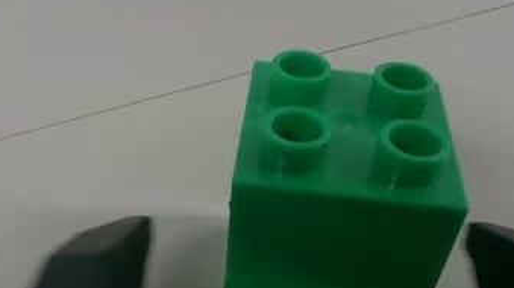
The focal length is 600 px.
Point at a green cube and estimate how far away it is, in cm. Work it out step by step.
Position in the image: (349, 208)
Endpoints: (232, 194), (461, 221)
Span in the image = sqrt((461 - 232)^2 + (221 - 194)^2) = 231 px
Physical span ≈ 3.2 cm
Depth = focal length * physical span / span in the image = 600 * 3.2 / 231 = 8.3 cm
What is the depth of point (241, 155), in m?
0.09
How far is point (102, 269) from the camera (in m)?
0.08
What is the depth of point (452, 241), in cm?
8.6
